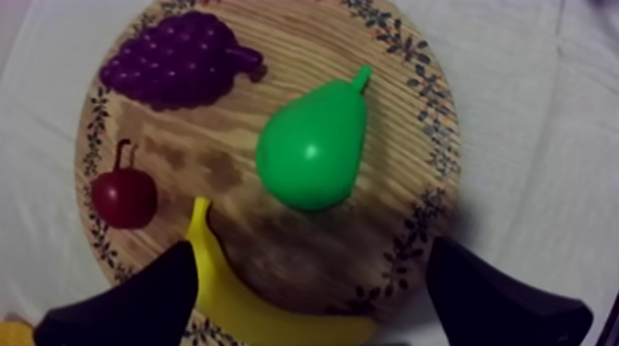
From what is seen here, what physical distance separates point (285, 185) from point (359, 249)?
79mm

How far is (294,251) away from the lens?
257mm

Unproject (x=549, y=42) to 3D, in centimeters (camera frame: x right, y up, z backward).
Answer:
(19.5, 10.9, -22.6)

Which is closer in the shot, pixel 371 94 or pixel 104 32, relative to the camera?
pixel 371 94

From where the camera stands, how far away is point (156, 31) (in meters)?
0.23

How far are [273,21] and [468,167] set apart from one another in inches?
7.38

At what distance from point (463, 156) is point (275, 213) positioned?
0.14 metres

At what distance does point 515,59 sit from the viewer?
23.3cm

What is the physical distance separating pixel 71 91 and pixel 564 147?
461 mm

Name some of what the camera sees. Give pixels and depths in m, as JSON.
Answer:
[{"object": "banana", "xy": [229, 294], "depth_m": 0.228}, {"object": "wooden board", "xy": [304, 55], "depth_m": 0.262}, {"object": "pear", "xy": [311, 148], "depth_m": 0.197}]

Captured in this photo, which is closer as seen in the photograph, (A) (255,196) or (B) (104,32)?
(A) (255,196)

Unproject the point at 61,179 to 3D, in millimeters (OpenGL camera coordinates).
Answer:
(-259, -4, -306)

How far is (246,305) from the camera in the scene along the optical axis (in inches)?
8.87

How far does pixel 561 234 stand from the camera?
8.66 inches

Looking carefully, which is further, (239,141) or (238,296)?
(239,141)

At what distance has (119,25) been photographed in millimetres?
299

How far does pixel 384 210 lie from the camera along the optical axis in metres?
0.24

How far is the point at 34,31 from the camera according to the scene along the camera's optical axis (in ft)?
1.07
